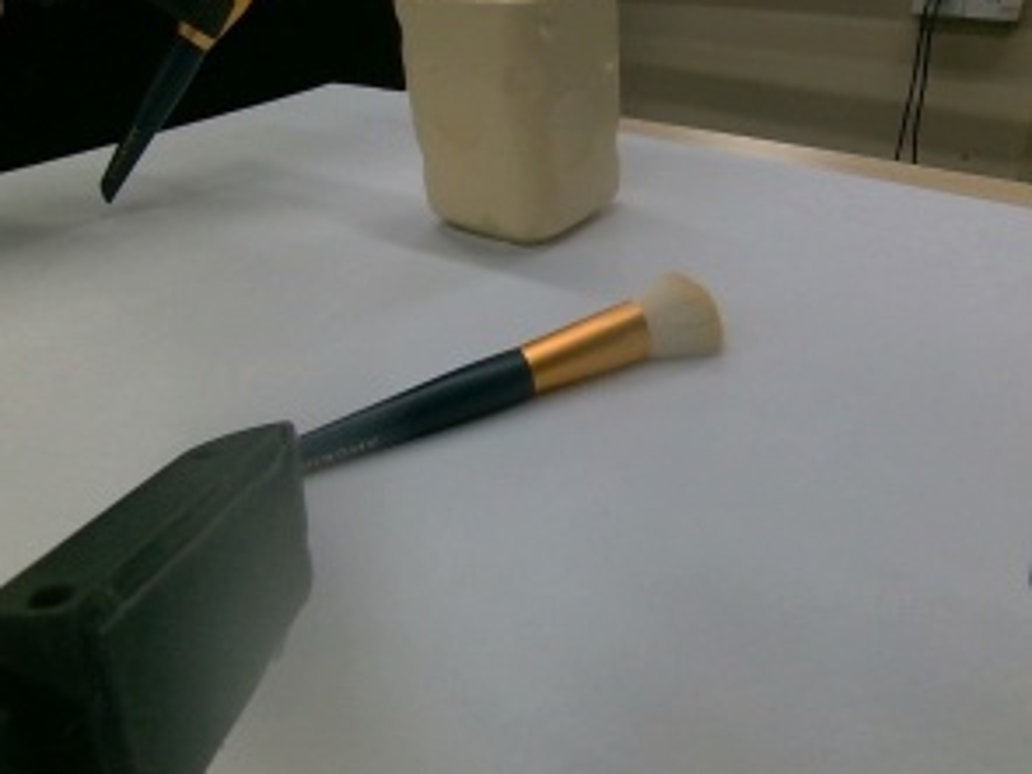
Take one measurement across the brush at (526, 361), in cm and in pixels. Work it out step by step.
Physical size ≈ 13.0 cm
Opposite edges: (350, 414), (716, 305)
Size in the image = √((716 - 350)² + (414 - 305)²) = 382 px
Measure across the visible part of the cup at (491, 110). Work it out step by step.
Physical size ≈ 9.4 cm
Opposite edges: (414, 110), (617, 110)
Size in the image = 617 - 414 = 203 px
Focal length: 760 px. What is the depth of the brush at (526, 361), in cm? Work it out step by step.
Distance from the camera = focal length × physical size / size in the image = 760 × 13.0 / 382 = 25.9 cm
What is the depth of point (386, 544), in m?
0.211
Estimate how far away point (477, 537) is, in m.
0.212
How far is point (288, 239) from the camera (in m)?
0.387
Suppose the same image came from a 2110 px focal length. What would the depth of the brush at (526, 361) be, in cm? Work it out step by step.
Distance from the camera = focal length × physical size / size in the image = 2110 × 13.0 / 382 = 71.8 cm
